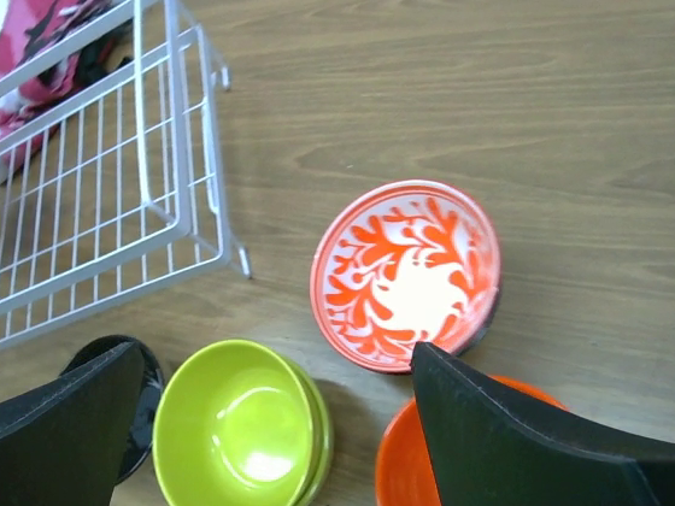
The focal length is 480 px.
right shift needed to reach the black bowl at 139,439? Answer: no
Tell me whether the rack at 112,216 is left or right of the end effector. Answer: Going by the photo, left.
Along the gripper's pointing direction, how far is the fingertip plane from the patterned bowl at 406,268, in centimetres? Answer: 13.3 centimetres or so.
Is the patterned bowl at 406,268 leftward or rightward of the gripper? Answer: The patterned bowl at 406,268? right.
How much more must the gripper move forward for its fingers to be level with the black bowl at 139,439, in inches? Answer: Approx. 2.7 inches.
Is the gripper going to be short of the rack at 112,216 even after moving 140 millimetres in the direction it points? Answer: yes
